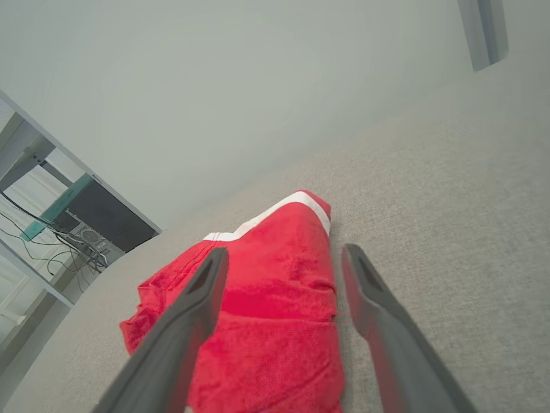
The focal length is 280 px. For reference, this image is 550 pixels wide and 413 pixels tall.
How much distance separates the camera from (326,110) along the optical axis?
642 mm

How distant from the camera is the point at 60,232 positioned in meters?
1.264

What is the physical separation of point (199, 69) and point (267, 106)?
0.533ft

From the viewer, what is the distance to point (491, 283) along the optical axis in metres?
0.144

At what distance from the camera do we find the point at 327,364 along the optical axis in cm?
14.2

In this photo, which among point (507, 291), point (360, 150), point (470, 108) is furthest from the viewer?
point (360, 150)

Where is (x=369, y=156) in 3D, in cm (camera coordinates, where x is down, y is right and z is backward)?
(-5.6, 10.6, -32.0)

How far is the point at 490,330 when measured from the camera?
0.129m

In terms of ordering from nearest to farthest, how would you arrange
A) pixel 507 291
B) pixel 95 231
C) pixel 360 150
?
pixel 507 291 → pixel 360 150 → pixel 95 231

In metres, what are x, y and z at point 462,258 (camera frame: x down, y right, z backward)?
(0.031, 0.112, -0.163)

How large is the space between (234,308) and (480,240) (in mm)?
157

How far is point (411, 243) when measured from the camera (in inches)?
7.60

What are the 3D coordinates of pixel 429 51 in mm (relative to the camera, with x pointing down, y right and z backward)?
(-296, 296, -549)

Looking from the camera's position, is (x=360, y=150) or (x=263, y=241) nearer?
(x=263, y=241)

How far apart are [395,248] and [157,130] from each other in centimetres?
68.7

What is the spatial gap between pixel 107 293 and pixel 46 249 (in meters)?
1.725

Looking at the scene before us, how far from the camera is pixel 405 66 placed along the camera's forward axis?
1.872 feet

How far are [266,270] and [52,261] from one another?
87.10 inches

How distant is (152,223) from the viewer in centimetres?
93.8

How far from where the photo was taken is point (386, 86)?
59.6cm

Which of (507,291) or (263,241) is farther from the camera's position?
(263,241)

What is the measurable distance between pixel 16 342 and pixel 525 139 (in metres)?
2.373

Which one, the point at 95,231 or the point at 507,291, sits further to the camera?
the point at 95,231
